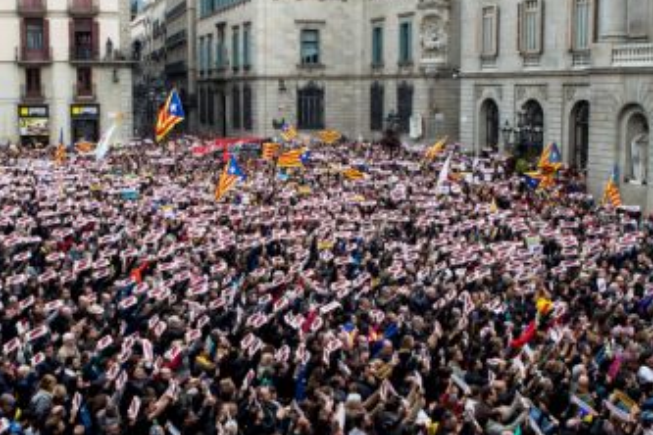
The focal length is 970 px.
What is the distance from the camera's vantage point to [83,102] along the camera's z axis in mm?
59494

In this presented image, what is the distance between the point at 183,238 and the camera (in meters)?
23.0

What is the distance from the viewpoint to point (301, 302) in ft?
57.2

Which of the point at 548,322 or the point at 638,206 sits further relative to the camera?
the point at 638,206

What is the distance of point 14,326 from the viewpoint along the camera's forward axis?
1579cm

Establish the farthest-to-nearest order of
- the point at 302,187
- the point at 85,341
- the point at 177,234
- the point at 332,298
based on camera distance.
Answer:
the point at 302,187
the point at 177,234
the point at 332,298
the point at 85,341

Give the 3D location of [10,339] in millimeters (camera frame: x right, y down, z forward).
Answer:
(-4968, 1929, 15200)

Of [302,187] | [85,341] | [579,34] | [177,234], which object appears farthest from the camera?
[579,34]

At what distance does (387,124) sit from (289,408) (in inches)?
1836

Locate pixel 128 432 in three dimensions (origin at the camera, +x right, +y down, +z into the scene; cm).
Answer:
(-230, 250, 1125)

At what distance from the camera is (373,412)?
38.7 feet

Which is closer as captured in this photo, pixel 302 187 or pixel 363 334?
pixel 363 334

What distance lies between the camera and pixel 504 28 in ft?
147

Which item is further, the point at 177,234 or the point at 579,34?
the point at 579,34

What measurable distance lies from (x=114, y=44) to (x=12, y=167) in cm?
2609

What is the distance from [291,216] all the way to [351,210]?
2597 mm

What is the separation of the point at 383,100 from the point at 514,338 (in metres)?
45.5

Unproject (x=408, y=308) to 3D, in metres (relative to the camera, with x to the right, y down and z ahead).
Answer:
(1.46, 1.61, 17.22)

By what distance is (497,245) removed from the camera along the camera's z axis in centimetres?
2176

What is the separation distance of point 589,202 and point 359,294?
56.4 feet

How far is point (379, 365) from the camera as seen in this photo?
13.6 metres

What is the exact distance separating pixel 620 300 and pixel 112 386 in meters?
10.0

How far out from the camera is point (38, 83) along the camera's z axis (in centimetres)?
5941
